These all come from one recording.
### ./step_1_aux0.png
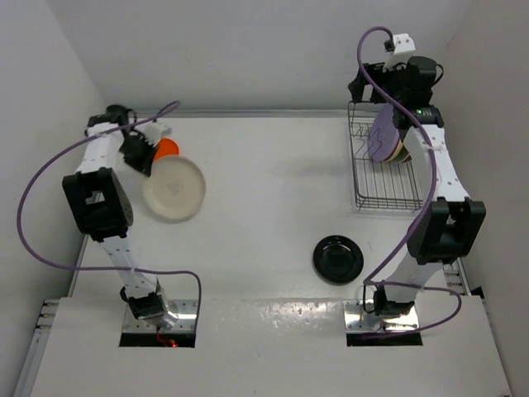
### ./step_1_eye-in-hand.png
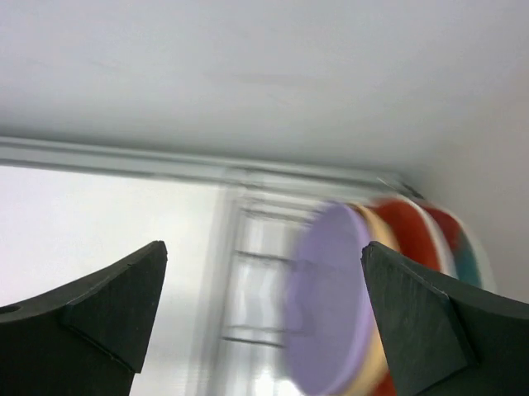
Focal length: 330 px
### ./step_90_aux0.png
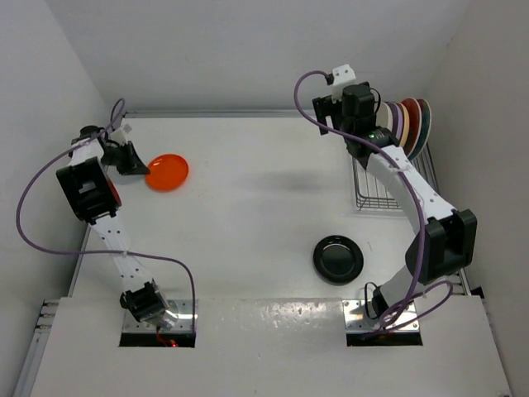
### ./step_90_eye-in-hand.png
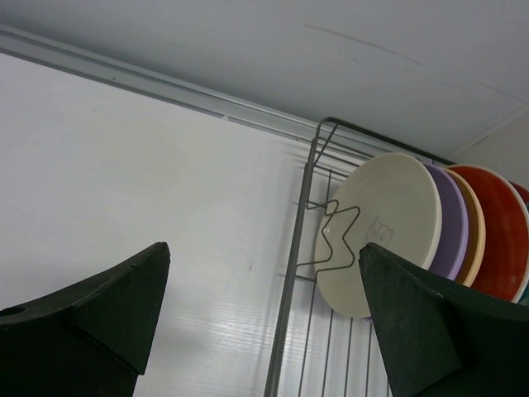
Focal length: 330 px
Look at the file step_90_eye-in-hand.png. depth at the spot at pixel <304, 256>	0.46 m.
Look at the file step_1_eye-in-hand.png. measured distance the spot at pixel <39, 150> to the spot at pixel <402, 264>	0.58 m.
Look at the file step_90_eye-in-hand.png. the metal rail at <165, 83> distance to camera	0.49 m.
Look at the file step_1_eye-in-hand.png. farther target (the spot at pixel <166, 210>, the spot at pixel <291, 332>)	The spot at pixel <166, 210>.
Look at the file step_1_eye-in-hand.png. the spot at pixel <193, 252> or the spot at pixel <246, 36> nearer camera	The spot at pixel <246, 36>.
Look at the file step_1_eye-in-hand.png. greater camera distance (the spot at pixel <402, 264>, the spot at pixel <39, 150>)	The spot at pixel <39, 150>.
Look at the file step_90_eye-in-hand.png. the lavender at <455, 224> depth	0.31 m.
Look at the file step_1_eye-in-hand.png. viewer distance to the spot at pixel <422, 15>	0.30 m.
